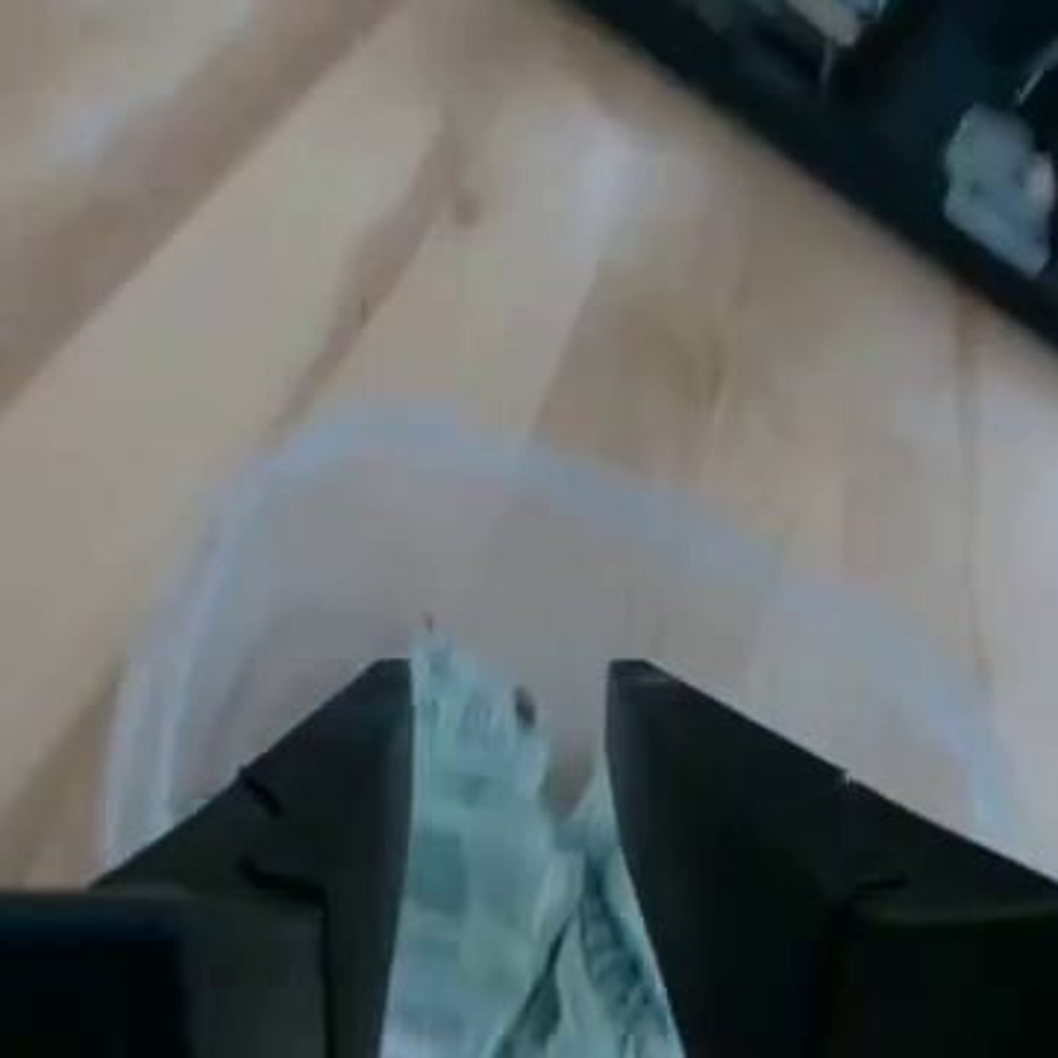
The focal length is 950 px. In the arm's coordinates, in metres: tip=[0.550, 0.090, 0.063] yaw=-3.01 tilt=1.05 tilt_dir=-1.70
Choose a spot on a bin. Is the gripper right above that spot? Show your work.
Bin: pixel (348, 559)
Where the gripper would land: (321, 850)
Error right in the picture ≈ 0.000 m
Error up in the picture ≈ 0.055 m
Picture right, in the arm's axes = (cos(yaw), sin(yaw)) = (cos(-3.01), sin(-3.01)) = (-0.991, -0.131)
Picture up, in the arm's axes = (-sin(yaw), cos(yaw)) = (0.131, -0.991)
Move = error right · picture right + error up · picture up = 0.000 · (-0.991, -0.131) + 0.055 · (0.131, -0.991) = (0.007, -0.055) m
Goal = tip + move = (0.550, 0.090) + (0.007, -0.055) = (0.557, 0.035) m
Distance to move = √(0.007² + (-0.055)²) = 0.055 m
Lined up (within 0.02 m)? 0.055 ≥ 0.02, so no
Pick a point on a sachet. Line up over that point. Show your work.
Sachet: pixel (495, 853)
Where the gripper would land: (321, 850)
Error right in the picture ≈ 0.027 m
Error up in the picture ≈ 0.001 m
Picture right, in the arm's axes = (cos(yaw), sin(yaw)) = (cos(-3.01), sin(-3.01)) = (-0.991, -0.131)
Picture up, in the arm's axes = (-sin(yaw), cos(yaw)) = (0.131, -0.991)
Move = error right · picture right + error up · picture up = 0.027 · (-0.991, -0.131) + 0.001 · (0.131, -0.991) = (-0.027, -0.005) m
Goal = tip + move = (0.550, 0.090) + (-0.027, -0.005) = (0.523, 0.085) m
Distance to move = √((-0.027)² + (-0.005)²) = 0.027 m
Already lined up (within 0.02 m)? 0.027 ≥ 0.02, so no
